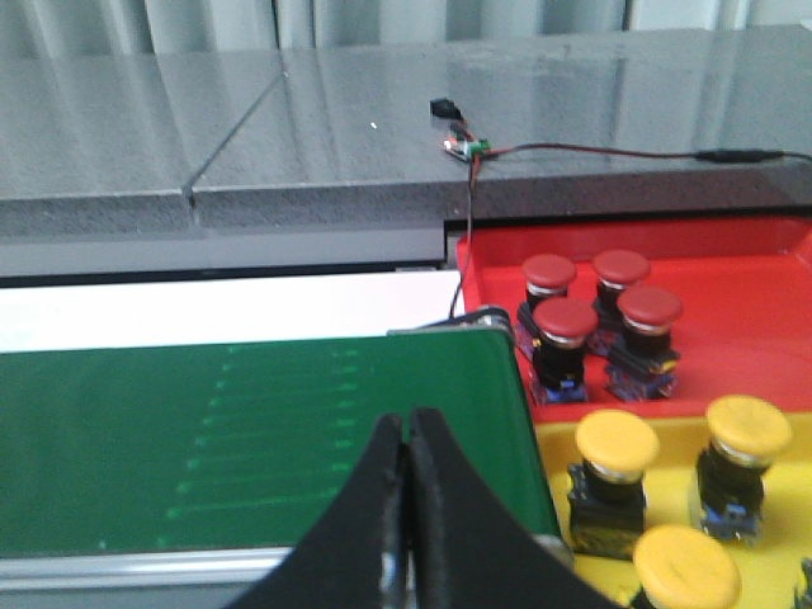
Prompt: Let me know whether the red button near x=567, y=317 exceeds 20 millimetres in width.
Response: Yep.

